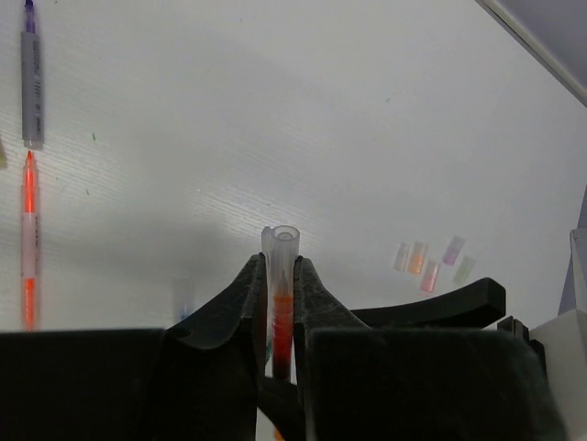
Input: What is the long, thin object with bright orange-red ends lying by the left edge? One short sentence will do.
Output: It is an orange-red pen.
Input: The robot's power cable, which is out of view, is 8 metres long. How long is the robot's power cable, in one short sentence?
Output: The robot's power cable is 8 metres long.
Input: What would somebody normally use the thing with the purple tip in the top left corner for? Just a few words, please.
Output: Writing or highlighting
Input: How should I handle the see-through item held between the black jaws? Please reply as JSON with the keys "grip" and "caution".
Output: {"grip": "hold it gently around the middle", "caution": "avoid squeezing hard enough to crack the clear plastic"}
Input: Checking: how far is the orange pen at column 29, row 239 from my camera right now?
Output: 262 millimeters
Input: What's the length of the vector from pixel column 442, row 279 to the orange pen at column 29, row 239?
Output: 441 millimeters
